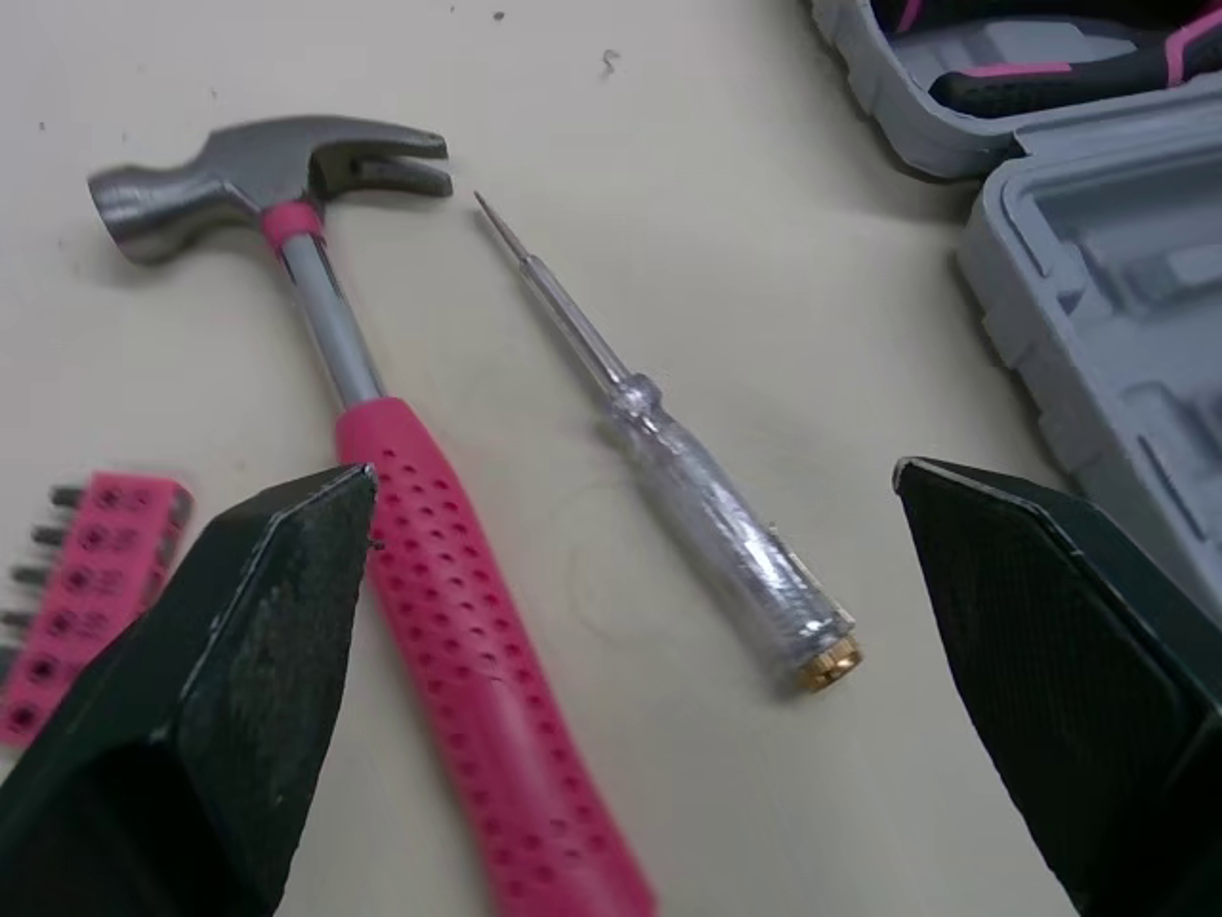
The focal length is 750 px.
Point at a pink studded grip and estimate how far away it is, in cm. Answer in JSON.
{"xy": [558, 858], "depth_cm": 11.8}
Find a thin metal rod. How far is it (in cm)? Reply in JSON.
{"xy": [600, 362], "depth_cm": 16.9}
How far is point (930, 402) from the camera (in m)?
0.160
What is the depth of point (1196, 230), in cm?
16.8
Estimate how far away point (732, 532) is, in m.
0.152
